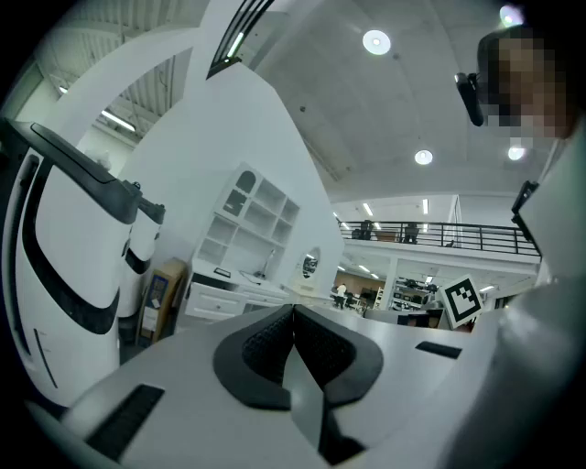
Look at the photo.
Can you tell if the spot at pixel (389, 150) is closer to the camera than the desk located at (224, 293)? No.
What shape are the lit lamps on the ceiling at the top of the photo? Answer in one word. Round
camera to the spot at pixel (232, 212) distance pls It's roughly 1.36 m from the lens.
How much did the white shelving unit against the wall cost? I can't tell its price from the photo.
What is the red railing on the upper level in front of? The railing is black, not red.
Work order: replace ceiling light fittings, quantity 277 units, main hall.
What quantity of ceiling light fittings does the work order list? 277 units
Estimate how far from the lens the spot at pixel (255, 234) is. About 1.60 m.
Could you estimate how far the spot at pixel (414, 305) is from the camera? I'd say 2.94 m.
